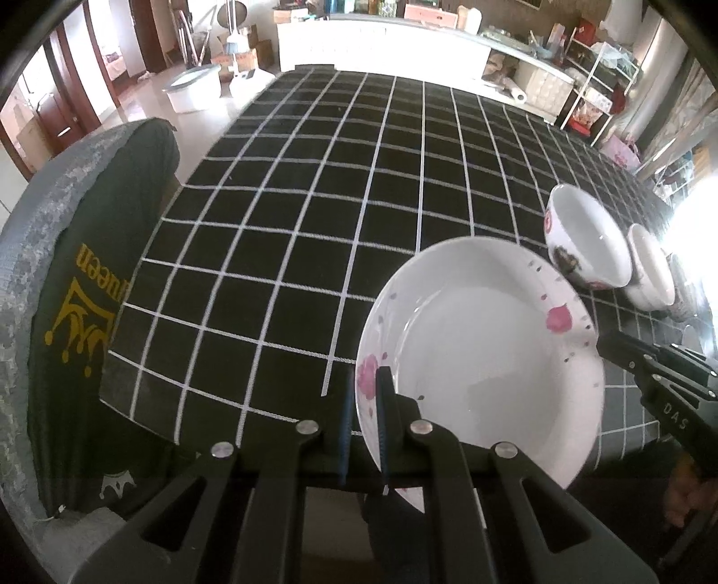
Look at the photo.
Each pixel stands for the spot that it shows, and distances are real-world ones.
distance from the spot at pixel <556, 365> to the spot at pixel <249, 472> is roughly 8.4 in
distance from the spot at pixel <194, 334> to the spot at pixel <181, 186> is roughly 7.1 in
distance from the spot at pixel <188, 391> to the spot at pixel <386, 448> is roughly 6.5 in
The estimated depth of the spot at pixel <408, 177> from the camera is 10.2 in.
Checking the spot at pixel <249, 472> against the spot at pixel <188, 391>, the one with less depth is the spot at pixel <249, 472>.
